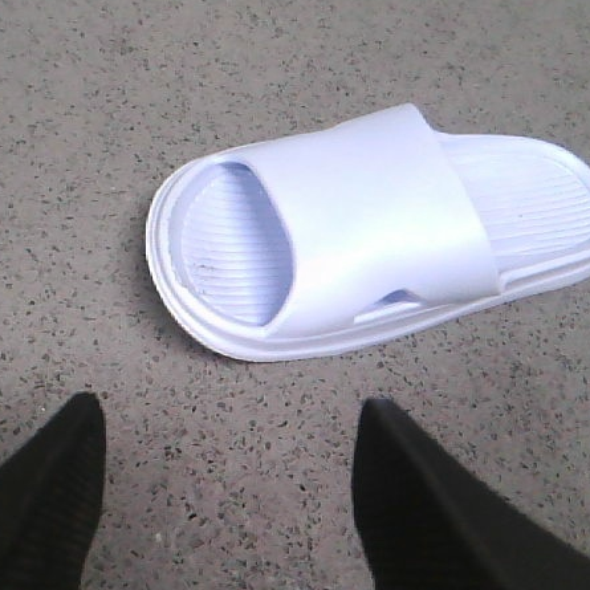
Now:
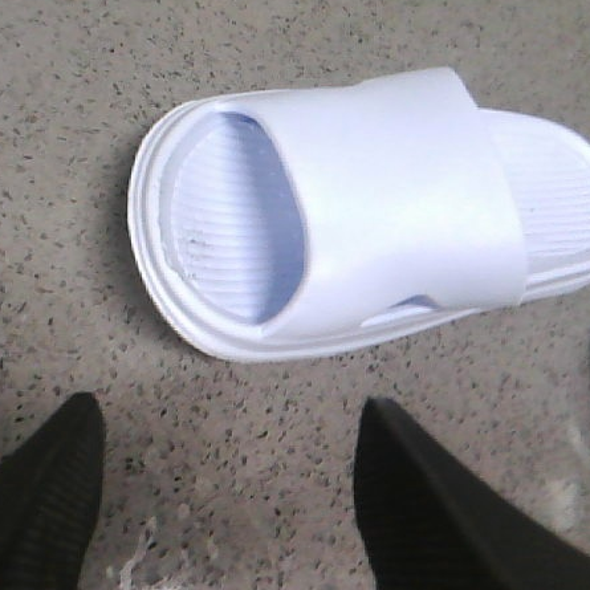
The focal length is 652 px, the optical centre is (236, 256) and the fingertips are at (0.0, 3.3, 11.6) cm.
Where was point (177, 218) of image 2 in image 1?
[187, 249]
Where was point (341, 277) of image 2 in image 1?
[327, 282]
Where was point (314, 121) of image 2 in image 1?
[293, 159]
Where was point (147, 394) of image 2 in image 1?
[179, 395]
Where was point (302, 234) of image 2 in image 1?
[293, 251]
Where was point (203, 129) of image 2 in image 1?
[206, 178]
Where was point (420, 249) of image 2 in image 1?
[392, 251]
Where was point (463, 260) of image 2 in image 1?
[433, 257]
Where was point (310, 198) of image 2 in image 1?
[292, 220]
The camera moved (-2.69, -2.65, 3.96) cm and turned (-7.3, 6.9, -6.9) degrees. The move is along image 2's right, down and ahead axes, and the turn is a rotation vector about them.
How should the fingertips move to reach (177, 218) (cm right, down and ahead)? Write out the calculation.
Match in image 1: (187, 249)
Lens distortion: small
Without the rotation = (187, 249) rotated by (7.3, -6.9, 6.9) degrees = (112, 154)
Shift in x = 112 - 177 = -65 px
Pixels from centre = 112 - 236 = -124 px
Depth = (focal length * move right - pixels from centre * move ahead) / shift = (652 * (-2.69) - (-124) * 3.96) / (-65) = (-1753.88 - (-491.04)) / (-65) = -1262.84 / (-65) = 19.4 cm
Right of the camera = (x - centre x) * depth / focal length = (177 - 236) * 19.4 / 652 = -1.8 cm
Down from the camera = (y - centre y) * depth / focal length = (218 - 256) * 19.4 / 652 = -1.1 cm
From the fingertips = (right, down, depth) - fingertips = (-1.8, -1.1, 19.4) - (0.0, 3.3, 11.6) = (-1.8, -4.4, 7.8) cm
If I closed now, would that point be between the fingertips? no
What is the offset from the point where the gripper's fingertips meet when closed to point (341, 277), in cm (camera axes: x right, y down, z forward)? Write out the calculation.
Match in image 1: (327, 282)
Lens distortion: small
Without the rotation = (327, 282) rotated by (7.3, -6.9, 6.9) degrees = (249, 205)
Shift in x = 249 - 341 = -92 px
Pixels from centre = 249 - 236 = 13 px
Depth = (focal length * move right - pixels from centre * move ahead) / shift = (652 * (-2.69) - 13 * 3.96) / (-92) = (-1753.88 - 51.48) / (-92) = -1805.36 / (-92) = 19.6 cm
Right of the camera = (x - centre x) * depth / focal length = (341 - 236) * 19.6 / 652 = 3.2 cm
Down from the camera = (y - centre y) * depth / focal length = (277 - 256) * 19.6 / 652 = 0.6 cm
From the fingertips = (right, down, depth) - fingertips = (3.2, 0.6, 19.6) - (0.0, 3.3, 11.6) = (3.2, -2.7, 8.0) cm
If I closed now, would that point be between the fingertips? no
